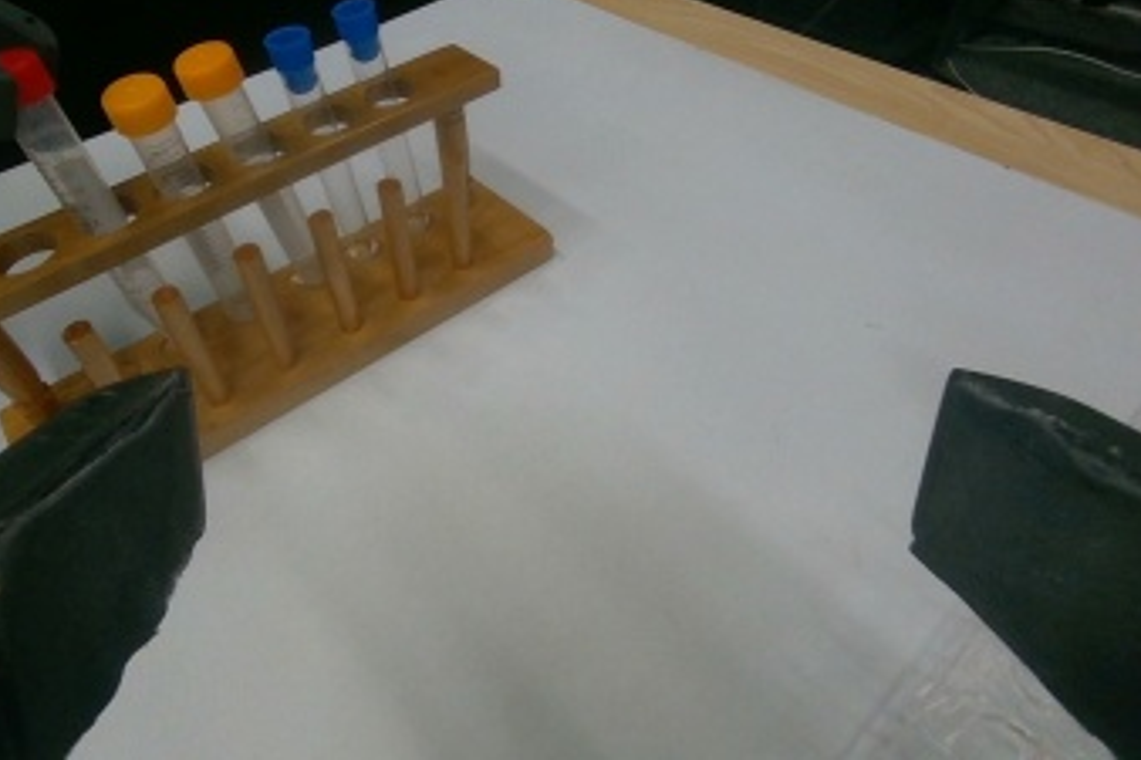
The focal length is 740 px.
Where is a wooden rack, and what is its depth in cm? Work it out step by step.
Location: (325, 329)
Edge pixels: (190, 197), (280, 412)
Size in the image = √((280 - 190)² + (412 - 197)²) = 233 px
Real size ≈ 8.9 cm
Distance = focal length · real size / size in the image = 740 · 8.9 / 233 = 28.3 cm
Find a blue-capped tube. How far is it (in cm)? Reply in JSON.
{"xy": [356, 11], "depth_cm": 27.9}
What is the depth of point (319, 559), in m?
0.255
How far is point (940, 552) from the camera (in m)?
0.084
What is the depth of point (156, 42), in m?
0.967
